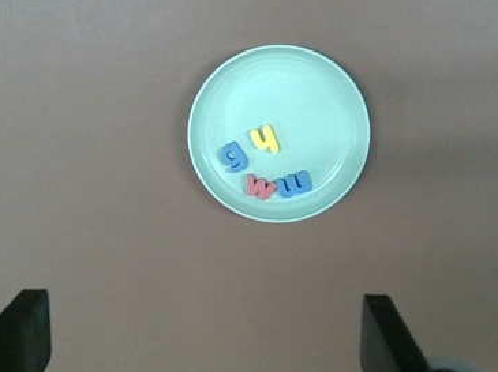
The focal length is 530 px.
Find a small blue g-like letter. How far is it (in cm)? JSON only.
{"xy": [233, 157], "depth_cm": 60.6}
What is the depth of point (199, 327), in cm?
65.1
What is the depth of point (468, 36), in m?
0.59
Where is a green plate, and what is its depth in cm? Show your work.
Position in the image: (288, 89)
Edges: (187, 133), (369, 133)
Span in the image = 369 - 187 = 182 px
Physical span ~ 20.0 cm
Depth = focal length * physical span / span in the image = 530 * 20.0 / 182 = 58.2 cm
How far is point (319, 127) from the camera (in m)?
0.60
